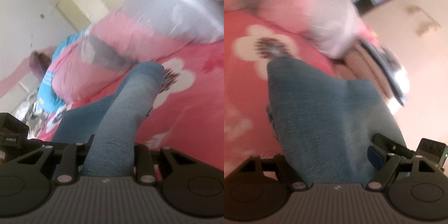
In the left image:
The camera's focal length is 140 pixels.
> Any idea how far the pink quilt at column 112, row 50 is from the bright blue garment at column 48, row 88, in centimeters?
~45.3 centimeters
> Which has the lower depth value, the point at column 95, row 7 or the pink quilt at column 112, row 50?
The pink quilt at column 112, row 50, by the look of it.
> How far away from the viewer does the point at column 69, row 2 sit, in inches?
It's about 68.2 inches away.
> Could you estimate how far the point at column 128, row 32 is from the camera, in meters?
Depth: 0.442 meters.
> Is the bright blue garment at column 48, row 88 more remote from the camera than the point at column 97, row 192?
yes
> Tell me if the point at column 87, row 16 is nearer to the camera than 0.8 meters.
no
